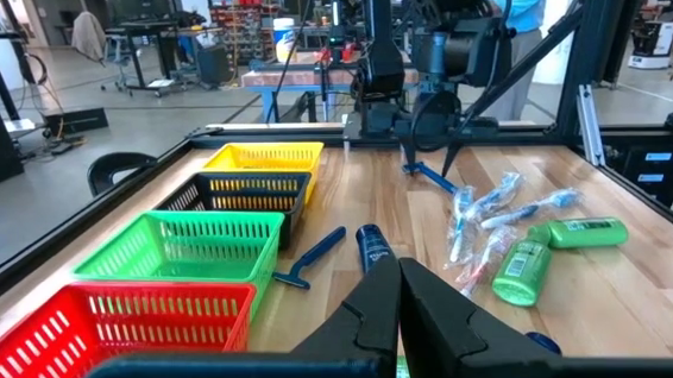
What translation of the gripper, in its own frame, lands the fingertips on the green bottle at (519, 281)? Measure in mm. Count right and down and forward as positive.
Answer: [+127, +114, +200]
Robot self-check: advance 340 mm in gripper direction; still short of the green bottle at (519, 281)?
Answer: No.
